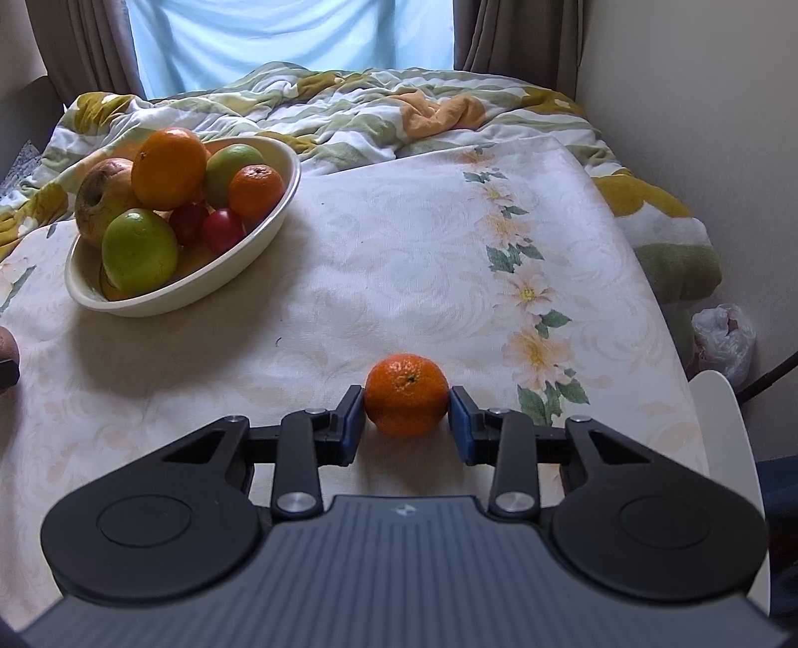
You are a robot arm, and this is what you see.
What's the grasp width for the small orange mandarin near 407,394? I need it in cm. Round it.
Roughly 3 cm
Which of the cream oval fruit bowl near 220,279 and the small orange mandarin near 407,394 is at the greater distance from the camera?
The cream oval fruit bowl
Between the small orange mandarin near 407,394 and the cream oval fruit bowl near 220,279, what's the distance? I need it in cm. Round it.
Roughly 13 cm
